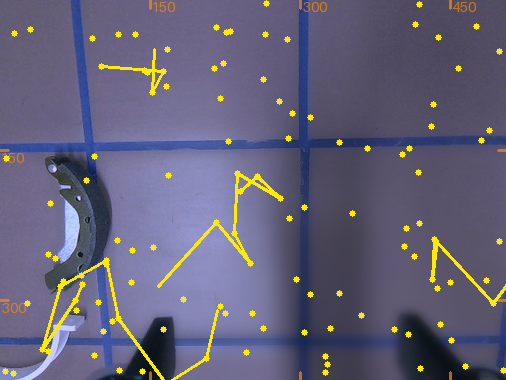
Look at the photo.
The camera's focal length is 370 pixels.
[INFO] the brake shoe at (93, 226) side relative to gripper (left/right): left
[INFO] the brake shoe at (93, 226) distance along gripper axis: 23.6 centimetres
